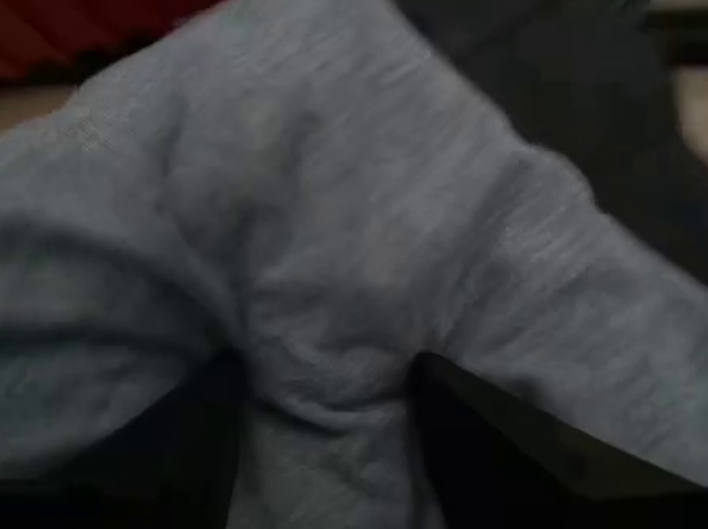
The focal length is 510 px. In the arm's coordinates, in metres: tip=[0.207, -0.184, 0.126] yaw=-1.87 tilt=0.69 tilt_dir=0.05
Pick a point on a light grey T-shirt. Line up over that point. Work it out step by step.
Light grey T-shirt: pixel (295, 236)
Going straight down, the gripper lands at: (331, 372)
Offset right in the picture ≈ -0.005 m
Offset up in the picture ≈ 0.028 m
Picture right, in the arm's axes = (cos(yaw), sin(yaw)) = (cos(-1.87), sin(-1.87)) = (-0.295, -0.956)
Picture up, in the arm's axes = (-sin(yaw), cos(yaw)) = (0.956, -0.295)
Move = offset right × picture right + offset up × picture up = -0.005 × (-0.295, -0.956) + 0.028 × (0.956, -0.295) = (0.028, -0.003) m
Target = tip + move = (0.207, -0.184) + (0.028, -0.003) = (0.235, -0.187) m
Distance to move = √(0.028² + (-0.003)²) = 0.028 m
Lined up before moving (within 0.02 m)? 0.028 ≥ 0.02, so no
